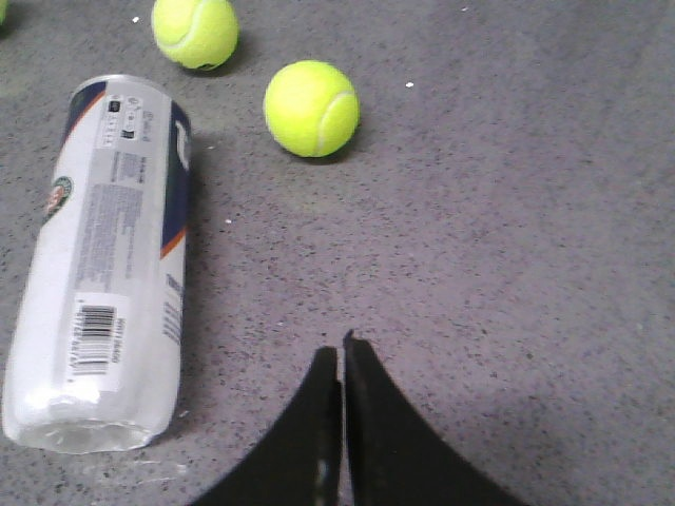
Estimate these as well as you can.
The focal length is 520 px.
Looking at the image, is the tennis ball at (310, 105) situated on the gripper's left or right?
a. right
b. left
b

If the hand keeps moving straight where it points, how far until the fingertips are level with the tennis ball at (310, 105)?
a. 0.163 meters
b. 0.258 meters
b

